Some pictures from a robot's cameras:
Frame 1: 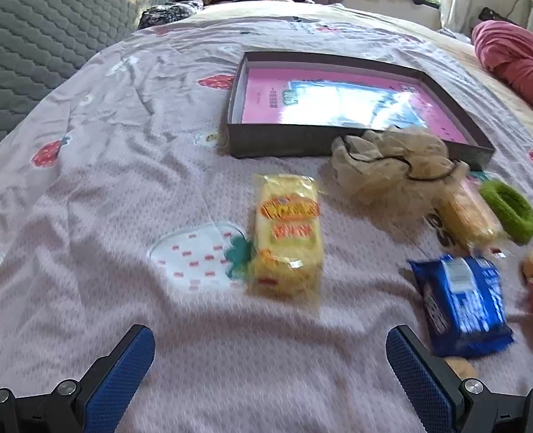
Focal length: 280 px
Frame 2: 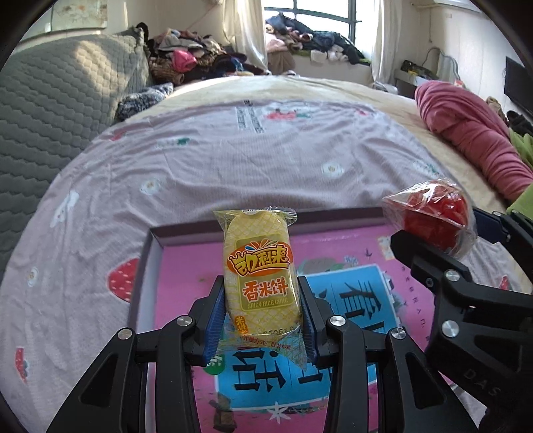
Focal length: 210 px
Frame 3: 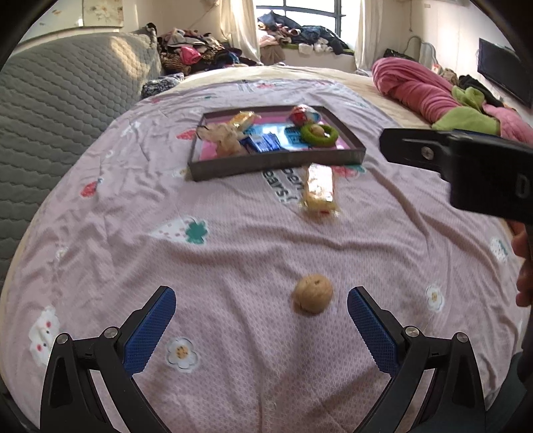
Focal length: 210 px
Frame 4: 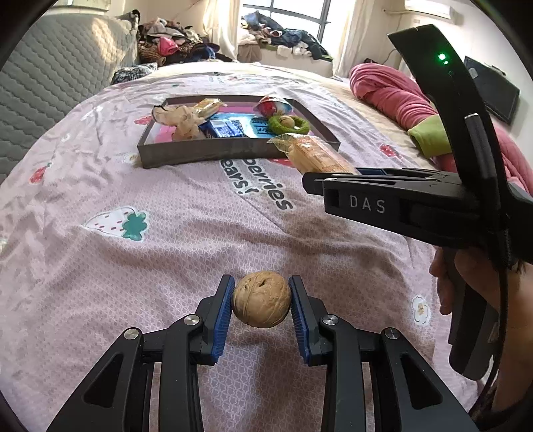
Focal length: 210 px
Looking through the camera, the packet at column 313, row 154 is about 6.6 in away.
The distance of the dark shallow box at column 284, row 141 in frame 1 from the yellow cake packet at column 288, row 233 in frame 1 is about 4.7 in.
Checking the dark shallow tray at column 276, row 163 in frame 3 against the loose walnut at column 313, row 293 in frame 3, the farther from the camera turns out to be the dark shallow tray.
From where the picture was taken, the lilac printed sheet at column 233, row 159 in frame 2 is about 12.0 in away.
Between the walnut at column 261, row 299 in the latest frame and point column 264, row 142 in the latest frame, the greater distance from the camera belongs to point column 264, row 142 in the latest frame.
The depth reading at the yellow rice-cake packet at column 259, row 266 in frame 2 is 4.3 in.
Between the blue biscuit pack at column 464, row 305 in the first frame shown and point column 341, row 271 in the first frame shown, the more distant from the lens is point column 341, row 271 in the first frame shown.
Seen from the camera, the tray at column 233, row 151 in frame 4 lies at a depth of 10.5 in.
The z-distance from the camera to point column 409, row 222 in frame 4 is 2.7 in.
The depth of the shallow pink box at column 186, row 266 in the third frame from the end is 7.7 in.
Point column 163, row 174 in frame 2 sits 11.3 in from the camera.
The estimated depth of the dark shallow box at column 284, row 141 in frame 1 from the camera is 9.8 in.
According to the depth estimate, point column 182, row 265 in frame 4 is 5.9 in from the camera.
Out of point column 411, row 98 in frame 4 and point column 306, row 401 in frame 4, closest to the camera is point column 306, row 401 in frame 4.
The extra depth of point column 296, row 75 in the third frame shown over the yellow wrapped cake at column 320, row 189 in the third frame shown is 27.8 in.
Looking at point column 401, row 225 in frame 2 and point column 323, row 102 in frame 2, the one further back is point column 323, row 102 in frame 2.
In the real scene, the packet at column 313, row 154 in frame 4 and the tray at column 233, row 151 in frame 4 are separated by 5.4 in, point to point.
